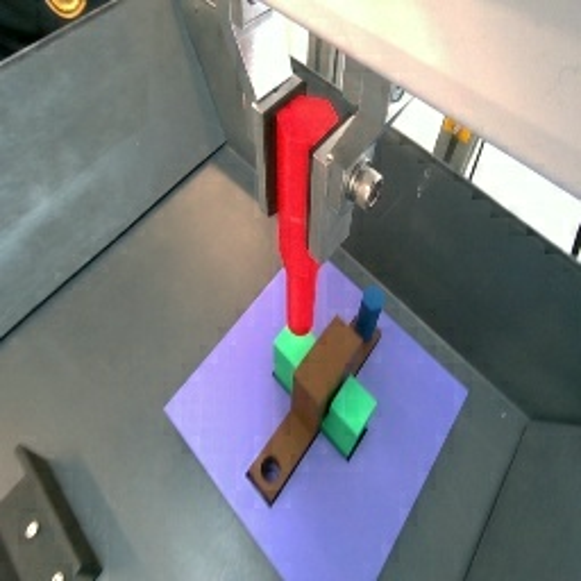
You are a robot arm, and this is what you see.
### What is the true 3D distance from the spot at pixel (330, 228) to the spot at pixel (153, 280) (millimeters)? Use a full sentence.
Taking depth into account, the spot at pixel (330, 228) and the spot at pixel (153, 280) are 413 millimetres apart.

### Which of these is closer to the viewer: the spot at pixel (171, 443) or the spot at pixel (253, 169)? Use a full sentence.
Of the two, the spot at pixel (171, 443) and the spot at pixel (253, 169), the one nearest the camera is the spot at pixel (171, 443).

### How far does the camera sit from the spot at pixel (473, 498) (millimeters)? Use a full sentence.
The estimated depth of the spot at pixel (473, 498) from the camera is 382 millimetres.

### Can you measure the spot at pixel (253, 169) to the spot at pixel (427, 502) (millimeters)? Use a full sentence.
As the crow flies, the spot at pixel (253, 169) to the spot at pixel (427, 502) is 433 millimetres.

### Tell me the distance from the camera to the spot at pixel (330, 228). Give it in millimeters. Use a full sentence.
The spot at pixel (330, 228) sits 131 millimetres from the camera.

### How much is the distance from the spot at pixel (187, 153) to the spot at pixel (171, 443) (millimeters)? Use a full sentence.
From the spot at pixel (187, 153) to the spot at pixel (171, 443) it is 344 millimetres.

### What's the z-distance of the spot at pixel (427, 502) from the camera (millimeters)? Use a full sentence.
The z-distance from the camera to the spot at pixel (427, 502) is 379 millimetres.

